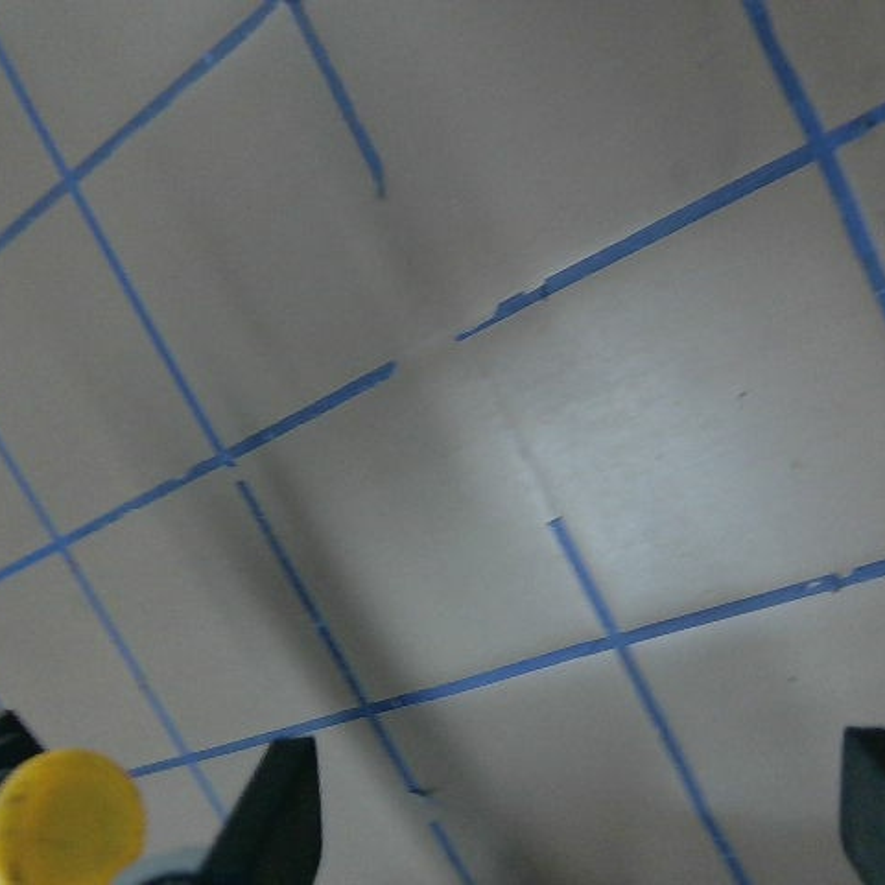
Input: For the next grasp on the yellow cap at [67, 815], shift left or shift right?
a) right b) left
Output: b) left
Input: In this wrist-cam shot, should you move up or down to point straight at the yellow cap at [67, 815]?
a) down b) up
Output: a) down
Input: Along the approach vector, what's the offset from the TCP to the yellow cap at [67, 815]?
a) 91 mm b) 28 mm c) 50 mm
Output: a) 91 mm
